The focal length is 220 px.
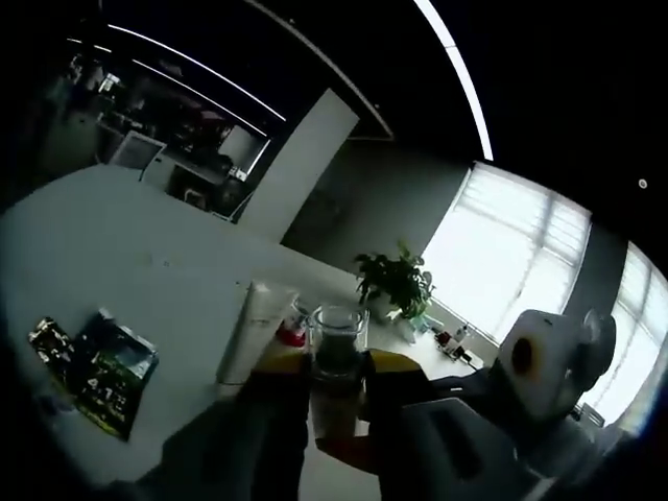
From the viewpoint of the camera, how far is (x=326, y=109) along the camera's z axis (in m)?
2.548

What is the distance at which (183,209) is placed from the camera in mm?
725

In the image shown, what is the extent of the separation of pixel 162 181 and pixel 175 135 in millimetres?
2152

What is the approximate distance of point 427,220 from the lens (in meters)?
2.511

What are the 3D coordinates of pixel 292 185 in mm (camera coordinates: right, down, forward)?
(-610, -866, 2801)

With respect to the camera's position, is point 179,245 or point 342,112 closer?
point 179,245

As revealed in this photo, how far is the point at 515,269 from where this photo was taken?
173.7 centimetres

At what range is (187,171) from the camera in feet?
5.793

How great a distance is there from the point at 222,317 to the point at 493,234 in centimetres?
254.5

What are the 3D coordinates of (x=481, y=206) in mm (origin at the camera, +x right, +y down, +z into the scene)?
(1685, -522, 2170)

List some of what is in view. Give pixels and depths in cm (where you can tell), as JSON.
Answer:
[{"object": "red-collared bottle", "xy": [294, 332], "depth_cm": 24.2}, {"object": "potted plant", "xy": [397, 282], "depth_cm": 90.4}, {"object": "clear bottle", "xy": [337, 355]}, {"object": "white tube", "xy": [251, 332], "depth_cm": 20.1}]

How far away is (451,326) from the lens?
1951 mm

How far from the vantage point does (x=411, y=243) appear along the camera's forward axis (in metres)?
2.545

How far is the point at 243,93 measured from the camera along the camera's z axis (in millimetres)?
3158

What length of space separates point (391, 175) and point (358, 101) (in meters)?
1.238

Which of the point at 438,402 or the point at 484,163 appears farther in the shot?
the point at 484,163

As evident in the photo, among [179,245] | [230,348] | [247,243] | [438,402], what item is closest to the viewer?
[438,402]

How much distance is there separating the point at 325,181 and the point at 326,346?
396.9 centimetres
